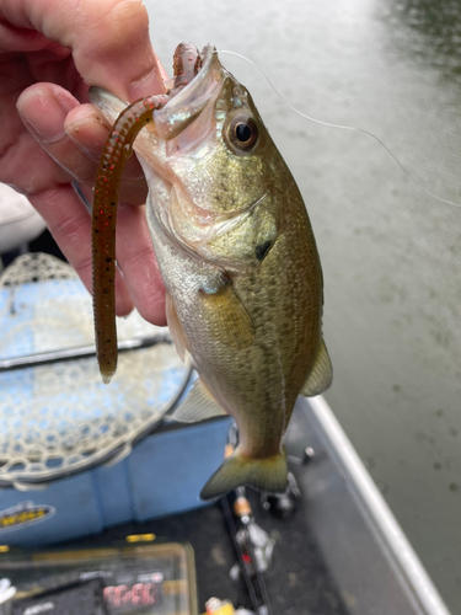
Query: What does the soft plastic worm lure seen at x=111, y=202 measure lengthwise?
(A) 2.8 in
(B) 4.7 in
(C) 7.9 in
(D) 13.3 in
Result: B
Query: What's the soft plastic worm lure seen at x=111, y=202's width?
Result: 0.3 in
Query: At what distance from the camera does the soft plastic worm lure seen at x=111, y=202 appear?
(A) 3.7 in
(B) 7.9 in
Result: B
